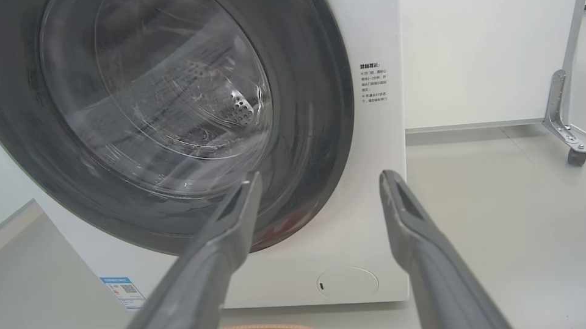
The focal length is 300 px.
Please compare pixel (x=453, y=9) and pixel (x=520, y=251) and say which is nearer to the camera.
pixel (x=520, y=251)
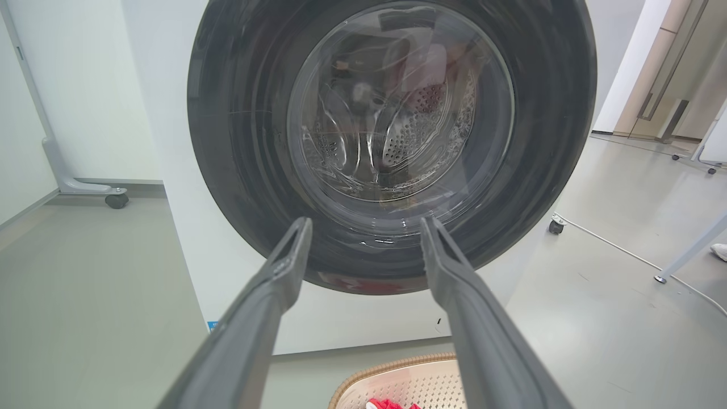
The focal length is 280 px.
Please compare pixel (x=584, y=232) and pixel (x=541, y=165) and say which is nearer to the camera.
pixel (x=541, y=165)
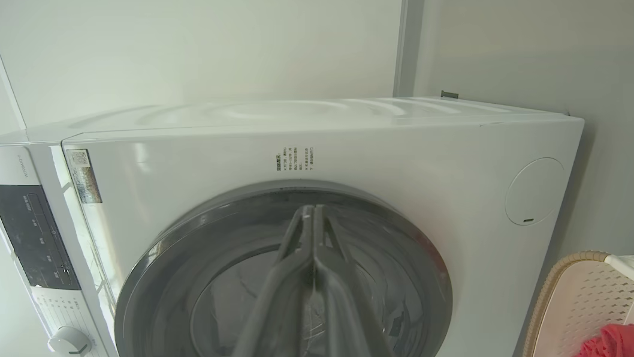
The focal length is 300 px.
Please compare pixel (x=422, y=350) and pixel (x=420, y=83) and say which is nearer to the camera.
pixel (x=422, y=350)
